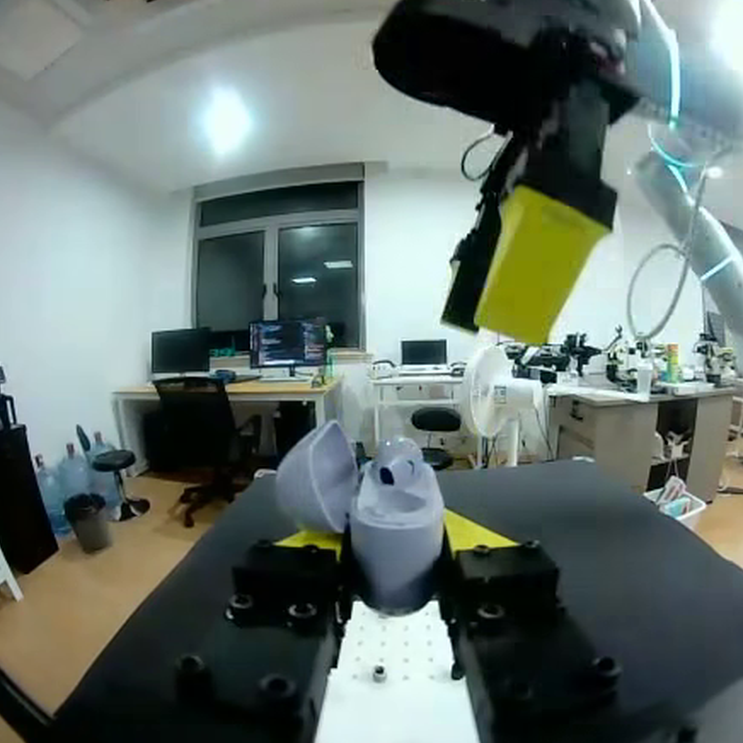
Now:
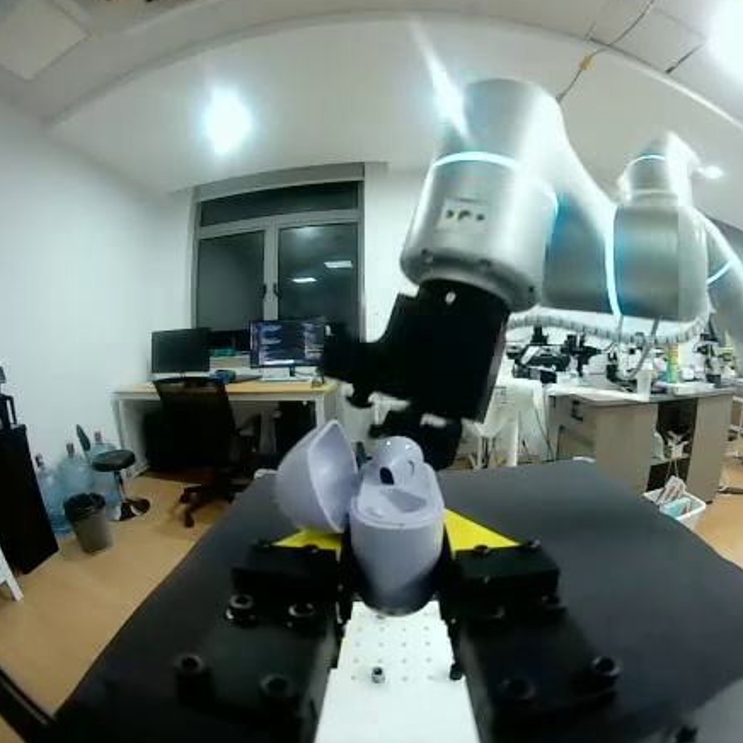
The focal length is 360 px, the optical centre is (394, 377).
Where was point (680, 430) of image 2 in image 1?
[680, 430]
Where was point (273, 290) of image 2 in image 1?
[273, 290]
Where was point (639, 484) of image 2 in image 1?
[639, 484]
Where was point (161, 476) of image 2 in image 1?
[161, 476]
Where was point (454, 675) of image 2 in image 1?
[455, 675]
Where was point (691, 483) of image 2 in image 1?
[690, 482]
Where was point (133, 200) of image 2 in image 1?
[133, 200]
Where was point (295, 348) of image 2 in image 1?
[295, 348]
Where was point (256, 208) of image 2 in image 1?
[256, 208]
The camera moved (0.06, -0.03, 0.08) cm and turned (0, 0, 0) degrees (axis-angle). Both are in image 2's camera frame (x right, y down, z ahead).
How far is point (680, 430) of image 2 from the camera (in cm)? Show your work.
In image 1: (680, 430)
Lens distortion: too large to triangulate
Depth by eye ≈ 138.0 cm
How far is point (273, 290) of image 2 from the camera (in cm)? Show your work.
In image 1: (273, 290)
Lens distortion: too large to triangulate
Depth by eye ≈ 291.8 cm
